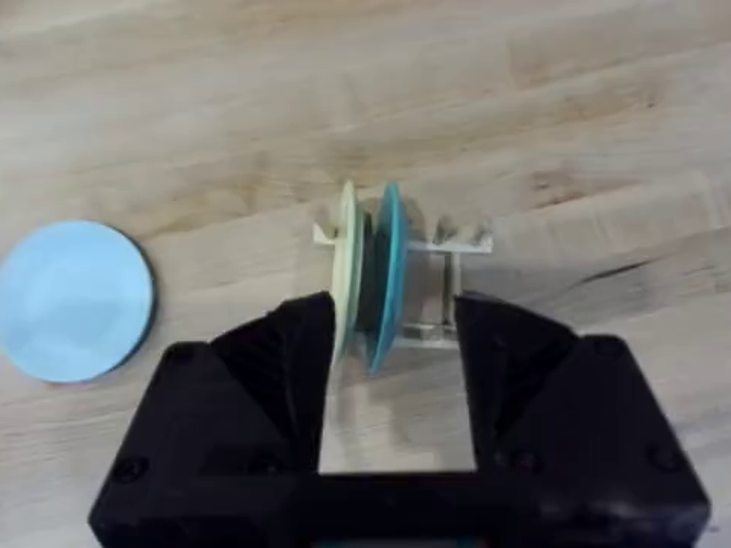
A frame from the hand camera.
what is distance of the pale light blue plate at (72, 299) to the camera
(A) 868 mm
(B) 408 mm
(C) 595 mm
(B)

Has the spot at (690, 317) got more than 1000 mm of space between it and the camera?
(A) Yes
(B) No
(B)

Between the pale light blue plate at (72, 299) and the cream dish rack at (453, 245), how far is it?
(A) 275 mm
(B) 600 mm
(A)

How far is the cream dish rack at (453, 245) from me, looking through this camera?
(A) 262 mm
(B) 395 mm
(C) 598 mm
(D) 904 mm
(B)

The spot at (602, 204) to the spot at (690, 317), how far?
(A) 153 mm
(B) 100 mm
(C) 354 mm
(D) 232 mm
(B)

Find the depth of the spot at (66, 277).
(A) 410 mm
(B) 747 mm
(A)

